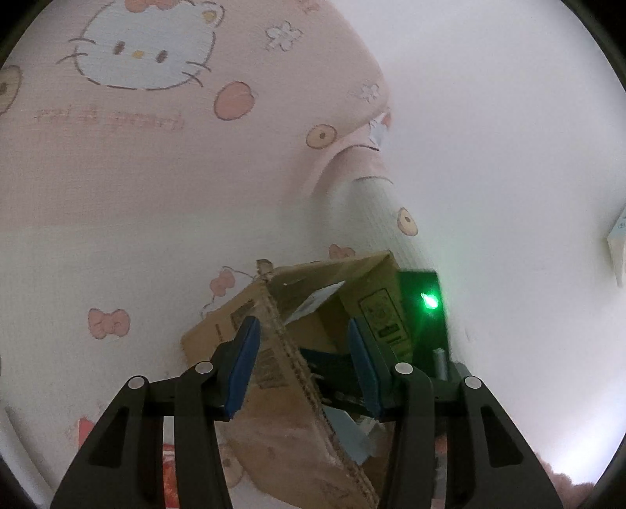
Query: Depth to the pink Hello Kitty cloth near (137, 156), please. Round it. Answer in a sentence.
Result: It's about 23 cm away.
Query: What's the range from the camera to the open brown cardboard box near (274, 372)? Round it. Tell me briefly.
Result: Roughly 14 cm from the viewpoint.
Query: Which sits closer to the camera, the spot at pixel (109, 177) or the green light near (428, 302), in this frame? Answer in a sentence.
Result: The green light near (428, 302) is closest.
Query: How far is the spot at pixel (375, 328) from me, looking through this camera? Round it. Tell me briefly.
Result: Around 40 cm.
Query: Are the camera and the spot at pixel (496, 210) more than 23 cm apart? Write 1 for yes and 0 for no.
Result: 1
